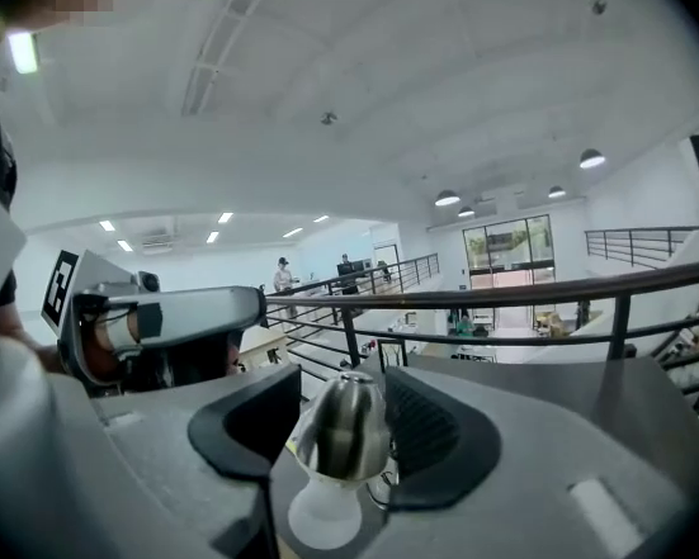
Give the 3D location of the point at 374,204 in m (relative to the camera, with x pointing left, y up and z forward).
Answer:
(-0.556, 1.614, 3.940)

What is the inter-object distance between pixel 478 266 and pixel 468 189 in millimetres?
2614

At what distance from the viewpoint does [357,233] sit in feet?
17.410

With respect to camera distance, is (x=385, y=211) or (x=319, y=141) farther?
(x=385, y=211)

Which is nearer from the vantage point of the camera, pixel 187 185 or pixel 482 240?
pixel 187 185

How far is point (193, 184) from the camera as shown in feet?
5.225

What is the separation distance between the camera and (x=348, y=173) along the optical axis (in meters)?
3.282

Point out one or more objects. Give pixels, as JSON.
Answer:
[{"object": "silver metal desk lamp", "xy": [344, 437]}]

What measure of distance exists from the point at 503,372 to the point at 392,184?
475.2cm

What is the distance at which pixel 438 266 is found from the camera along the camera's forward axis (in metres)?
6.437

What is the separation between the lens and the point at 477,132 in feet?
9.257

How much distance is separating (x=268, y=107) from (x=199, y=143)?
104.9 centimetres

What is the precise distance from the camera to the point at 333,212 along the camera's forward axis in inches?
122.47

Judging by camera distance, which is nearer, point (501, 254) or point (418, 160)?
point (418, 160)

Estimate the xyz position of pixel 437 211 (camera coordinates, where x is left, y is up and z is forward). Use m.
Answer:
(-3.068, 2.364, 6.132)

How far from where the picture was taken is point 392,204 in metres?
4.470

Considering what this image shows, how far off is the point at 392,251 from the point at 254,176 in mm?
3953

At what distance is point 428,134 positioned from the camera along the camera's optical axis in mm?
3011
